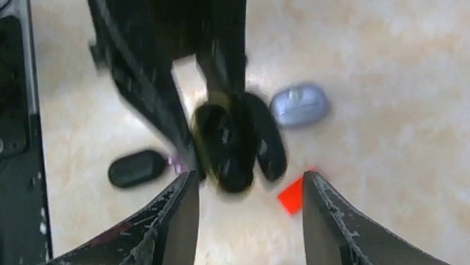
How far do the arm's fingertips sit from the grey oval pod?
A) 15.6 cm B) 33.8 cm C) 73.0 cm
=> B
